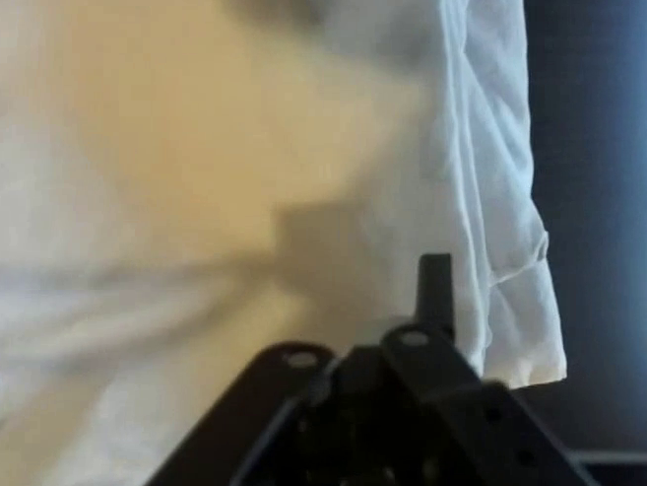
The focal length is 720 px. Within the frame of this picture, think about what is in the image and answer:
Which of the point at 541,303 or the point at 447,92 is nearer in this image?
the point at 447,92

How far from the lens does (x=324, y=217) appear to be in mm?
218

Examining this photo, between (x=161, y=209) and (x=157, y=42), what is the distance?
4.4 centimetres

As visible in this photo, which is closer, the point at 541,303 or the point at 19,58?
the point at 19,58

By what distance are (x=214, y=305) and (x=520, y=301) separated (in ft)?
0.381

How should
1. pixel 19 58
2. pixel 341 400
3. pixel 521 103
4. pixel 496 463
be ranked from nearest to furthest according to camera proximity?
pixel 496 463
pixel 341 400
pixel 19 58
pixel 521 103

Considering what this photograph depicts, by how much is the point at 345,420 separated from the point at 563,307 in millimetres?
196

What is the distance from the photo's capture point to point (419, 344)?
12.3 centimetres

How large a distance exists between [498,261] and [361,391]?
6.05 inches

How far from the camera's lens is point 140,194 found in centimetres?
19.9

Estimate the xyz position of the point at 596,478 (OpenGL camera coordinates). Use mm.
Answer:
(34, -30, -88)

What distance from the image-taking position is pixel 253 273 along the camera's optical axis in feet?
0.708

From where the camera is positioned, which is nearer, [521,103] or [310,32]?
[310,32]

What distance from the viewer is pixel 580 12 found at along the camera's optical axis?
254mm

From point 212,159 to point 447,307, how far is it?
9.2cm

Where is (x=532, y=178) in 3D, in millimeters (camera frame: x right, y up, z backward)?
(77, 24, -260)

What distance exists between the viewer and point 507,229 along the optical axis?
0.258m

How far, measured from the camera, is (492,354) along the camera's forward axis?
0.264 m

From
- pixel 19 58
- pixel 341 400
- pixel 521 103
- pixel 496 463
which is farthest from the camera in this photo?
pixel 521 103

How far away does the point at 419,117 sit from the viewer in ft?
0.698

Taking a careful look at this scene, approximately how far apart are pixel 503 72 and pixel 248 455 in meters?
0.181

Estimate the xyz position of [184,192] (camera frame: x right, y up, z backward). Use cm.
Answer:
(-3.7, 1.4, -20.4)

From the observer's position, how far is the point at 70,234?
0.637ft
